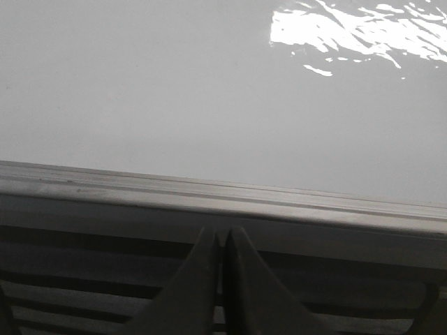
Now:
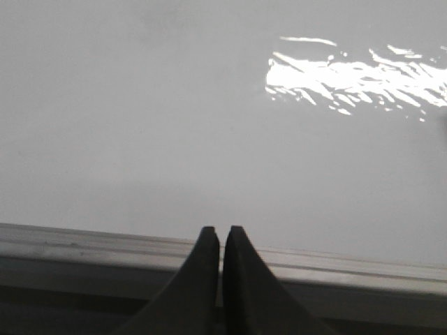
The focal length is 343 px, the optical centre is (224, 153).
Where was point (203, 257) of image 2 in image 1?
on the gripper
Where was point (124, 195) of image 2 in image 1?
[122, 132]
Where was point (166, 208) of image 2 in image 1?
[166, 146]
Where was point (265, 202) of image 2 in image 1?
[269, 141]
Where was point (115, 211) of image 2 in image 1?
[113, 149]
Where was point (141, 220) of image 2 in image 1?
[140, 158]
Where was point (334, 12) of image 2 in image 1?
out of view
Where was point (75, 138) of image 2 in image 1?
[68, 71]
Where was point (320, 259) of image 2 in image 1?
[324, 198]
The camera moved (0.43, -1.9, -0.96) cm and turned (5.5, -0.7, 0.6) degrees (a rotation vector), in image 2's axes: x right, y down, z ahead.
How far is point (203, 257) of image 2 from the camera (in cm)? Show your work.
Match in image 1: it moves with the camera, so can't triangulate
Depth ≈ 9.0 cm
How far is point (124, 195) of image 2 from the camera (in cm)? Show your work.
Match in image 1: (122, 132)
Lens distortion: small
With the camera's turn undone = (122, 132) rotated by (-5.5, 0.7, -0.6) degrees = (127, 166)
Disparity in y = 166 - 195 = -29 px
Pixels from centre = 166 - 153 = 13 px
Depth = (focal length · move down - pixels from centre · move ahead) / disparity = (343 · (-1.9) - 13 · (-0.96)) / (-29) = (-651.7 - (-12.48)) / (-29) = -639.22 / (-29) = 22.0 cm
